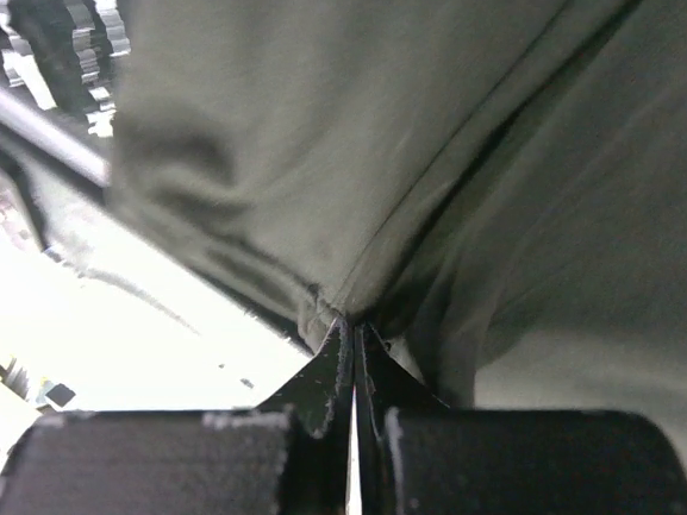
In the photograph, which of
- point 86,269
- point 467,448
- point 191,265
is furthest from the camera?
point 86,269

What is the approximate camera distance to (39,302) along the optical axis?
0.389 m

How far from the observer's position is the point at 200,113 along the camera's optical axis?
13.6cm

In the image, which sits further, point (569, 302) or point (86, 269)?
point (86, 269)

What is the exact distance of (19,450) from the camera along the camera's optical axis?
0.034 m

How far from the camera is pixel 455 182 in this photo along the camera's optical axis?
4.33 inches

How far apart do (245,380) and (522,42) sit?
0.211 metres

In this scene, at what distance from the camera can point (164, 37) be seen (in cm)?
12.4

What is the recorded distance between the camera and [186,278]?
0.213 m

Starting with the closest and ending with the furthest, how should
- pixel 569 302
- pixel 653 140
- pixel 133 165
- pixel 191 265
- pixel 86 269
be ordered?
pixel 653 140
pixel 569 302
pixel 133 165
pixel 191 265
pixel 86 269

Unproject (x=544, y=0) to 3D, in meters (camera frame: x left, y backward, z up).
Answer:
(-0.035, -0.079, 0.044)

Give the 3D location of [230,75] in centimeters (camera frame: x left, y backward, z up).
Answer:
(2.9, -12.2, 4.7)

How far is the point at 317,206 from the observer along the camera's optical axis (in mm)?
138

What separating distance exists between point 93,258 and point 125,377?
179 millimetres

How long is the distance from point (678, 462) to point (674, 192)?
0.071 m

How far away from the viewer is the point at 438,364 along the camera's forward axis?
5.65 inches

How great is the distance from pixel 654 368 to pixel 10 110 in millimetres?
263

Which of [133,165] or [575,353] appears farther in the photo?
[133,165]

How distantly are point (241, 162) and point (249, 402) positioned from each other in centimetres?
16.7

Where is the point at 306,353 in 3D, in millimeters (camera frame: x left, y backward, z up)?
(16, -199, -41)

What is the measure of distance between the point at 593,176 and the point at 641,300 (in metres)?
0.031

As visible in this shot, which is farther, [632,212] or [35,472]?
[632,212]

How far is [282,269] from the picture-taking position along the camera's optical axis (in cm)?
16.6
